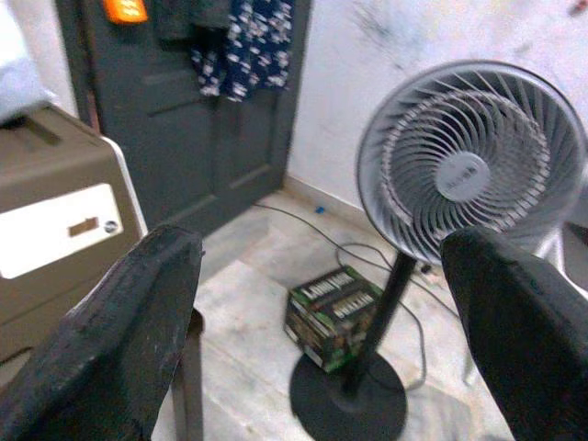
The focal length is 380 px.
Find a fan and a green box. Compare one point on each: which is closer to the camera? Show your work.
Fan: at (473, 165), depth: about 44.2 cm
Green box: at (333, 313), depth: about 90.7 cm
Depths: 44.2 < 90.7
Closer: fan
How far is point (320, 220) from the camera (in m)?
1.426
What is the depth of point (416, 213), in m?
0.491
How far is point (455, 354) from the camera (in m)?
1.034
